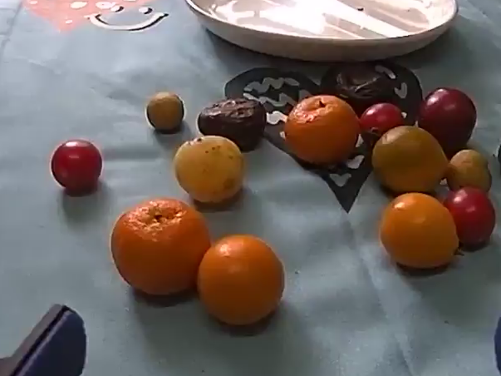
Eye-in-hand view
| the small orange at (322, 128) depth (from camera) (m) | 0.295 |
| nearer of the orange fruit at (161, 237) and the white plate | orange fruit |
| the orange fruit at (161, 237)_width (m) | 0.044 |
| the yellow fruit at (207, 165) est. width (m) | 0.037 |
